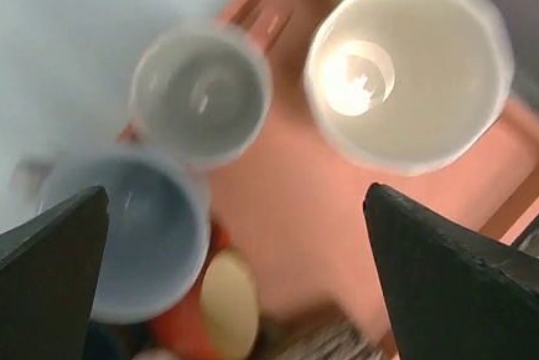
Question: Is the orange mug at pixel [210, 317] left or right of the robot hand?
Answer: left

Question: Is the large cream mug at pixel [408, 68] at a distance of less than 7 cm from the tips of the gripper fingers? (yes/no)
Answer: no

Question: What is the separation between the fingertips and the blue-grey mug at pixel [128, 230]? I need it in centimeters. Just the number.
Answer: 12.9

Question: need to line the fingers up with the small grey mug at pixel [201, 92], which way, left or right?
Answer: left

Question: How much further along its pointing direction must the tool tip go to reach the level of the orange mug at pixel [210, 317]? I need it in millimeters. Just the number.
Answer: 13

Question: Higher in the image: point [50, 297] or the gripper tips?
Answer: the gripper tips

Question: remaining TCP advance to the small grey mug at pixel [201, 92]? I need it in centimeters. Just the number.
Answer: 12.2

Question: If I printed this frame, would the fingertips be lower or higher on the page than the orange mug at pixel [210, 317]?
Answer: higher

